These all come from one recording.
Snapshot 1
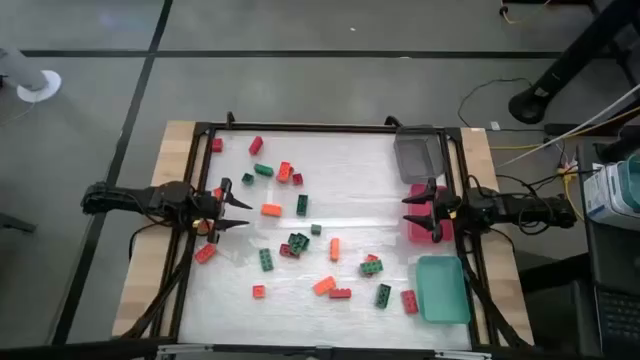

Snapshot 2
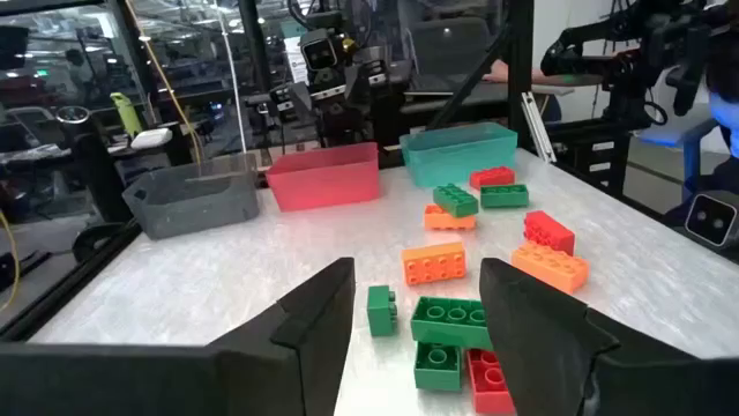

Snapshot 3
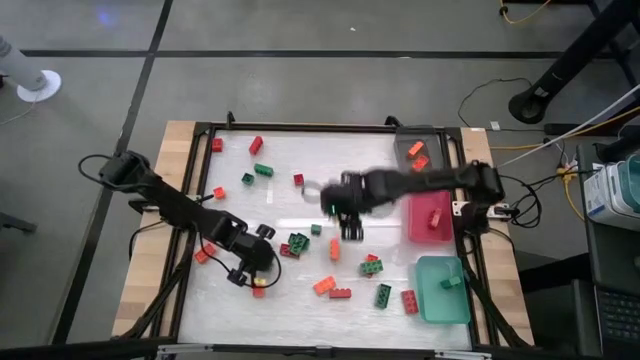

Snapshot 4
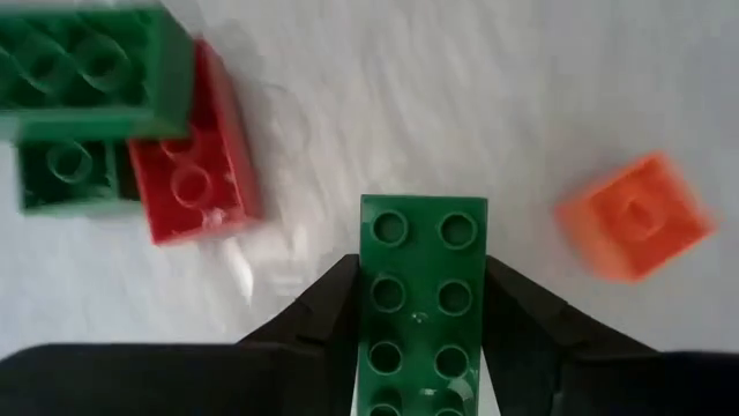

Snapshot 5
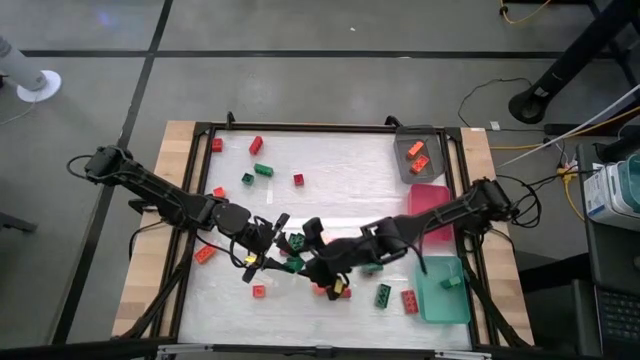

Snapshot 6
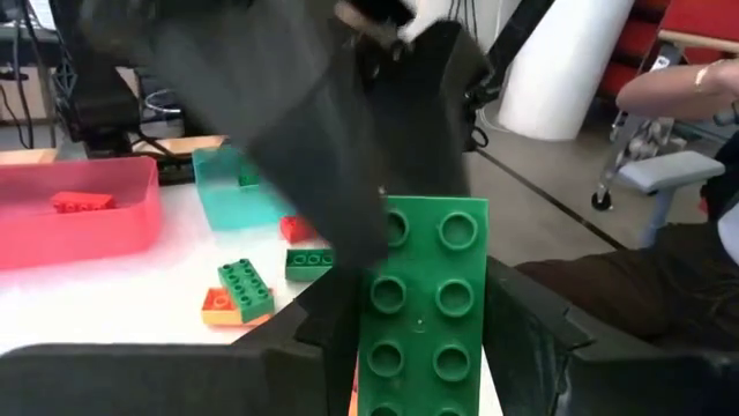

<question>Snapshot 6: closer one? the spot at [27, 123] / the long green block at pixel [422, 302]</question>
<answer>I'd say the long green block at pixel [422, 302].</answer>
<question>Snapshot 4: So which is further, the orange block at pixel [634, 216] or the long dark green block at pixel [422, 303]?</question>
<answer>That's the orange block.</answer>
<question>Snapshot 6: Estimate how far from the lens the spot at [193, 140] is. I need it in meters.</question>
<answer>Roughly 0.672 metres from the viewpoint.</answer>
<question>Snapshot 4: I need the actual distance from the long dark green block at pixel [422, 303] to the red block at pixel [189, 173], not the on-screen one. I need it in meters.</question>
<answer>Straight line: 0.086 metres.</answer>
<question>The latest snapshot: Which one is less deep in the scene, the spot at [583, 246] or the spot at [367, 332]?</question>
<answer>It looks like the spot at [367, 332] is nearer.</answer>
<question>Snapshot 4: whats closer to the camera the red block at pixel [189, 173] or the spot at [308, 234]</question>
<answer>The red block at pixel [189, 173] is closer to the camera.</answer>
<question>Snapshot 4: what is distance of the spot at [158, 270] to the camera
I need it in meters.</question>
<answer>0.145 metres.</answer>
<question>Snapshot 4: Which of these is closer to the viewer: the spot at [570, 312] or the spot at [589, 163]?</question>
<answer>I'd say the spot at [570, 312].</answer>
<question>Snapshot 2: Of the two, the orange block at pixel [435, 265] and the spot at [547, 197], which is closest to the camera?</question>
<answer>The orange block at pixel [435, 265] is the nearer one.</answer>
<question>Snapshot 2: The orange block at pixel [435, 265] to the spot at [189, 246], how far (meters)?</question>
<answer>That's roughly 0.382 metres.</answer>
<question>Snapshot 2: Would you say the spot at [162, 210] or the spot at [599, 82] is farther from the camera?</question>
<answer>Probably the spot at [599, 82].</answer>
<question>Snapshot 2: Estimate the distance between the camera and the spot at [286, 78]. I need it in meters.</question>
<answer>Roughly 1.092 metres.</answer>
